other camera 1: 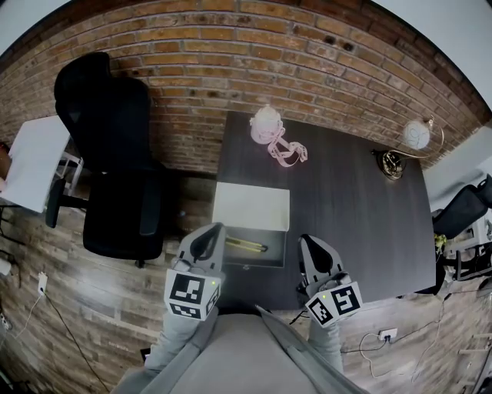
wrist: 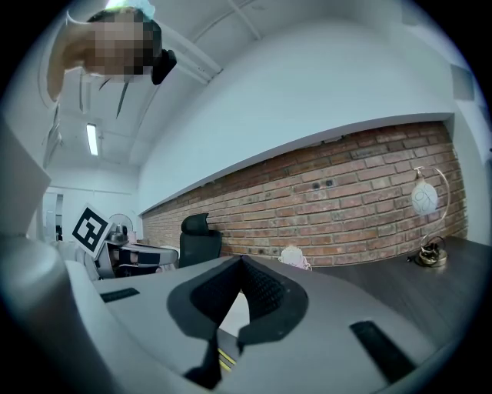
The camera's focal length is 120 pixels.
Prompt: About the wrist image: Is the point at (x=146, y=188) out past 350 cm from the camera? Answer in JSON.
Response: {"value": false}

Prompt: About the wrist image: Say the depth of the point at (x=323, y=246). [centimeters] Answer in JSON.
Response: {"value_cm": 51.7}

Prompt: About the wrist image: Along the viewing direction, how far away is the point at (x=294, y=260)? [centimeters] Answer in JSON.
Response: {"value_cm": 43.8}

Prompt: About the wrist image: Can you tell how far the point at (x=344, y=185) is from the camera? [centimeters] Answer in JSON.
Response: {"value_cm": 48.3}

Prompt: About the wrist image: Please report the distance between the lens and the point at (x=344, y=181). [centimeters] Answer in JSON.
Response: {"value_cm": 48.5}

